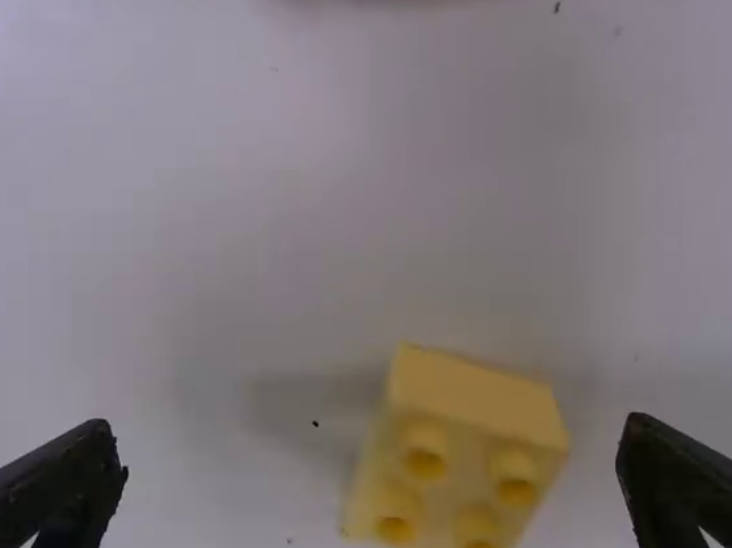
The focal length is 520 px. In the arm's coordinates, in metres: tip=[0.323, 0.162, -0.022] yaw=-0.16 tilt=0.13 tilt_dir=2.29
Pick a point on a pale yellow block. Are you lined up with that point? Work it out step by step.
Pale yellow block: at (458, 460)
Spot straight below the gripper: (368, 446)
Error right in the image ≈ 0.016 m
Error up in the image ≈ 0.002 m
Image right, in the arm's axes = (cos(yaw), sin(yaw)) = (cos(-0.16), sin(-0.16)) = (0.987, -0.159)
Image up, in the arm's axes = (-sin(yaw), cos(yaw)) = (0.159, 0.987)
Move = error right × image right + error up × image up = 0.016 × (0.987, -0.159) + 0.002 × (0.159, 0.987) = (0.016, -0.001) m
Goal = tip + move = (0.323, 0.162) + (0.016, -0.001) = (0.339, 0.161) m
Length of the move = √(0.016² + (-0.001)²) = 0.016 m
Lined up (within 0.02 m)? 0.016 < 0.02, so yes
